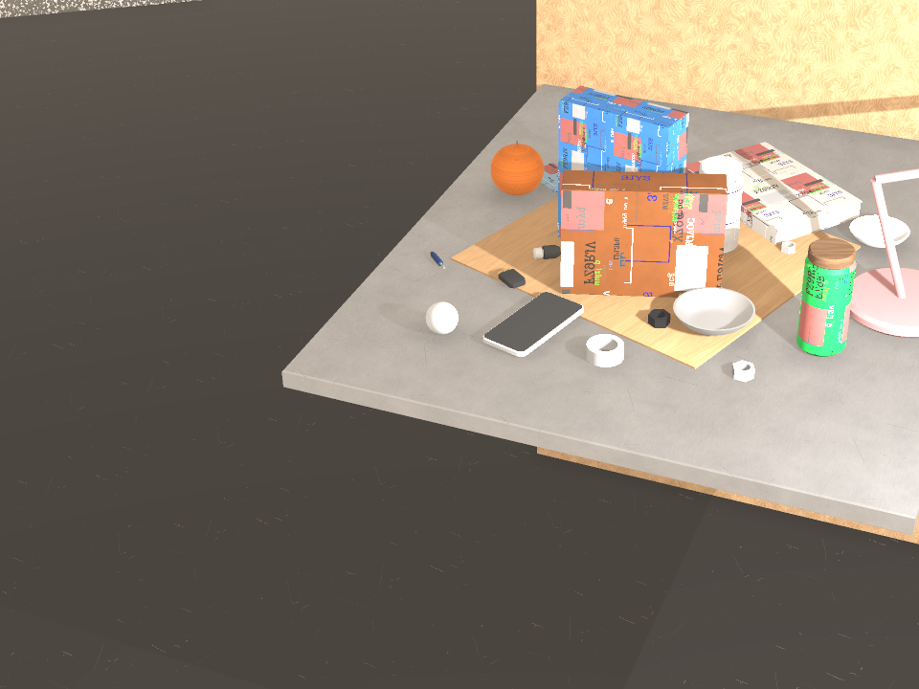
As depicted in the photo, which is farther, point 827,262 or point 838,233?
point 838,233

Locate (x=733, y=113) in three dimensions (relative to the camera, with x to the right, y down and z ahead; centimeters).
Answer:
(45.6, -38.5, 259.4)

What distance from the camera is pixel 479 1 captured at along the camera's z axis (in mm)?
5232

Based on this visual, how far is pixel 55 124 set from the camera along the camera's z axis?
452.3cm

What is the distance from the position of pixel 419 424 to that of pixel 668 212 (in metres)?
1.313

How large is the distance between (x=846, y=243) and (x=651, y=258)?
0.877 ft

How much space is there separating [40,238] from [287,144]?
0.771m

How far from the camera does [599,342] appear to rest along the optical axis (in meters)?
2.013

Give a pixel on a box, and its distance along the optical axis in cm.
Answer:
(641, 233), 206.6 cm

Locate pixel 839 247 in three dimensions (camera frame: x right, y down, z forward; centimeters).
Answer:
(47.1, -12.1, 193.6)

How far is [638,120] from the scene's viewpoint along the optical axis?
2.082 meters

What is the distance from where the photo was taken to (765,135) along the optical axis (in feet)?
8.278

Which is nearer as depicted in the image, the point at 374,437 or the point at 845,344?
the point at 845,344

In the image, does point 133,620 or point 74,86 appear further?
point 74,86

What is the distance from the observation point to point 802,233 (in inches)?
88.41

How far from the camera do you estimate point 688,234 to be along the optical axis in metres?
2.060

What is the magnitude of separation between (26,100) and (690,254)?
3.108 m

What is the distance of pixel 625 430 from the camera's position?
1.876 m
